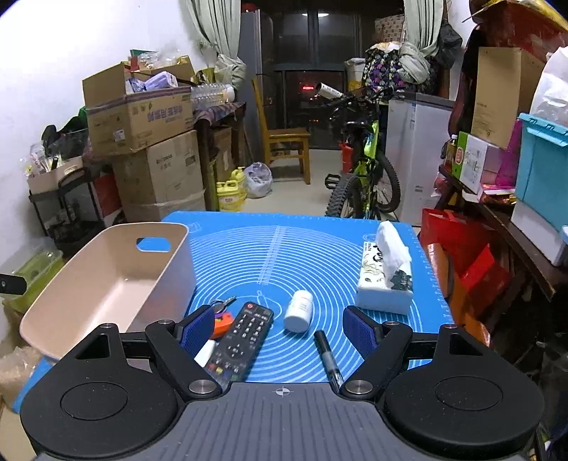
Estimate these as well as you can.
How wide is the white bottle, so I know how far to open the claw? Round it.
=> 4 cm
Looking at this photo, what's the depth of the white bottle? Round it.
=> 37 cm
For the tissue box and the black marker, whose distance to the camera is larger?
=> the tissue box
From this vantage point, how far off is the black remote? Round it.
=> 35 cm
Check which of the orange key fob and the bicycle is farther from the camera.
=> the bicycle
